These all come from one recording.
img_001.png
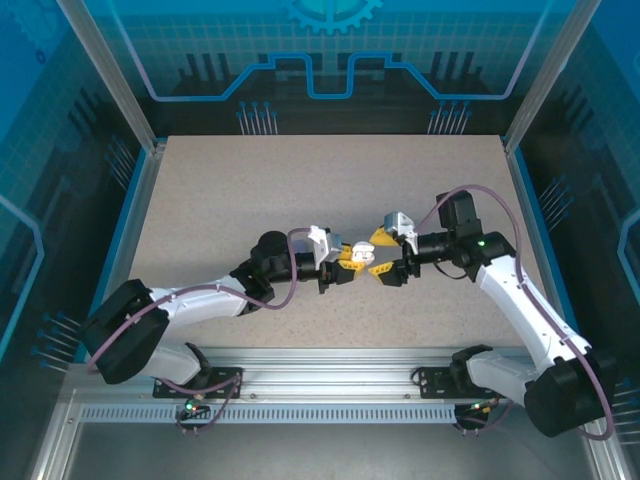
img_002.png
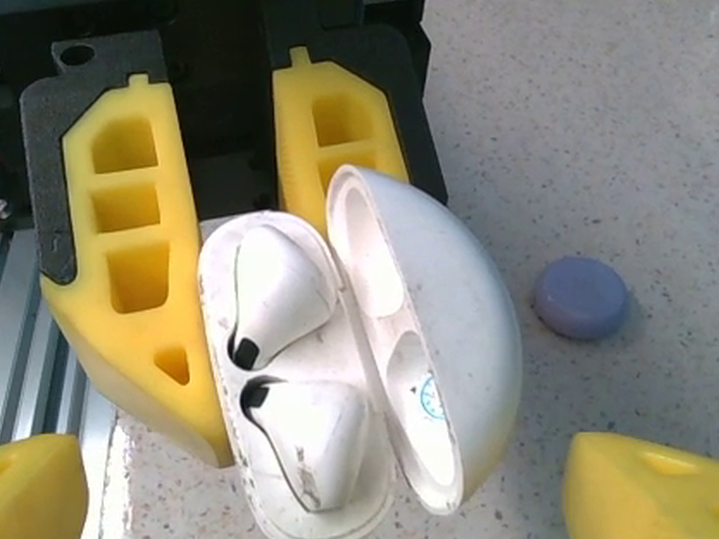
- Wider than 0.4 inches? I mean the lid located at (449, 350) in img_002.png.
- Yes
